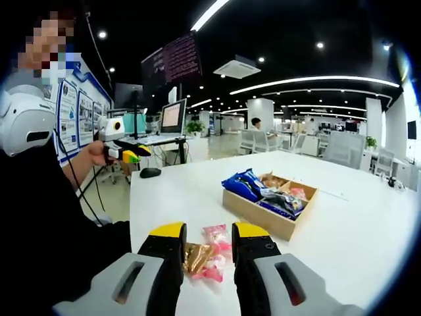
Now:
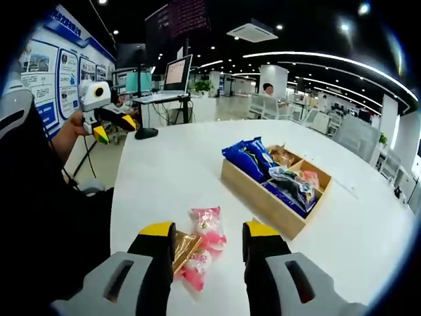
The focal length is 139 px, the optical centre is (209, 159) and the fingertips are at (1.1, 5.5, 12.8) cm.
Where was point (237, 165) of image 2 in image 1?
[235, 192]
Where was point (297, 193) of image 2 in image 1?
[285, 203]
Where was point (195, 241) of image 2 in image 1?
[209, 250]
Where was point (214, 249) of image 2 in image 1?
[226, 254]
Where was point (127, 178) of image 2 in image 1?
[139, 210]
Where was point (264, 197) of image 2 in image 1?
[259, 213]
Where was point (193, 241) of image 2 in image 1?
[208, 250]
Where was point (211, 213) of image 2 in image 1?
[219, 228]
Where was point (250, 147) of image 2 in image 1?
[244, 177]
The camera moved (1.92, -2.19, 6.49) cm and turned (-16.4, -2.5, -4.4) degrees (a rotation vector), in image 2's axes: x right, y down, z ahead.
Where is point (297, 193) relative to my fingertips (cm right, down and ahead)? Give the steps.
In image 1: (285, 203)
Lens distortion: too large to triangulate
Depth ≈ 17.3 cm
Right of the camera ≈ 13.2 cm
Down from the camera ≈ 5.0 cm
Offset = (right, down, depth) - fingertips = (13.2, 5.0, 17.3) - (1.1, 5.5, 12.8) = (12.1, -0.5, 4.5) cm
Between the fingers? no
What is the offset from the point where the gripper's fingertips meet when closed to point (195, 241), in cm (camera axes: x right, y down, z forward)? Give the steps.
In image 1: (209, 250)
Lens distortion: too large to triangulate
Depth ≈ 15.5 cm
Right of the camera ≈ -1.8 cm
Down from the camera ≈ 10.5 cm
Offset = (right, down, depth) - fingertips = (-1.8, 10.5, 15.5) - (1.1, 5.5, 12.8) = (-2.9, 5.0, 2.7) cm
Between the fingers? no
